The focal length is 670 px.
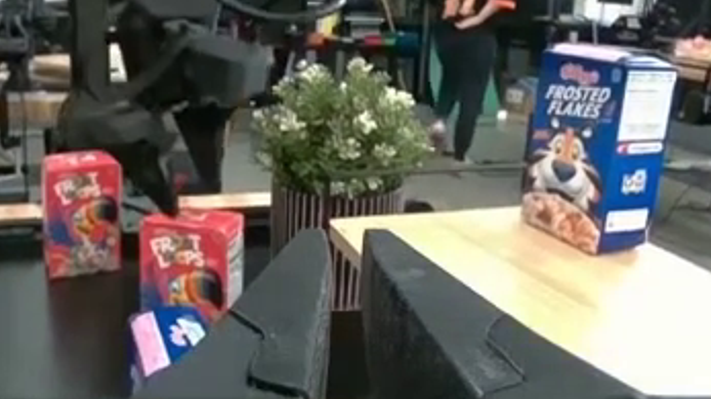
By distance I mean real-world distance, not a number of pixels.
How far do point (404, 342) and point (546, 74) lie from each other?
0.39 meters

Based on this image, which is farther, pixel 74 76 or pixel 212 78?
pixel 74 76

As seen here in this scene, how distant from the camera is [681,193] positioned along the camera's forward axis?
4.02 metres

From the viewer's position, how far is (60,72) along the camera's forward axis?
1.72 meters

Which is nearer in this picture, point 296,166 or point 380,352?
point 380,352

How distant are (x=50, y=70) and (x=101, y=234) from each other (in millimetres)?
1236

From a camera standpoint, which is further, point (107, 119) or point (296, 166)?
point (296, 166)

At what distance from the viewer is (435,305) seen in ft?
0.26

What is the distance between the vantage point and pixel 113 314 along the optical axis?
0.61 m

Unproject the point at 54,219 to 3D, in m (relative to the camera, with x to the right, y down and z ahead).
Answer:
(-0.305, 0.021, 0.661)

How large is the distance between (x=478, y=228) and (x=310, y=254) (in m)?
0.38

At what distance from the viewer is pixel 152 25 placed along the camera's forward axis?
444 millimetres

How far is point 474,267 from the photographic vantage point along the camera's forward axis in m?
0.40

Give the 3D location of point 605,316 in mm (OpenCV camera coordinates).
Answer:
(126, 59, 357)

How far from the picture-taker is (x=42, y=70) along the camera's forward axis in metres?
1.73

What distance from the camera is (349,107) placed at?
59.1cm

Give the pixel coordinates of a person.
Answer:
(474,17)
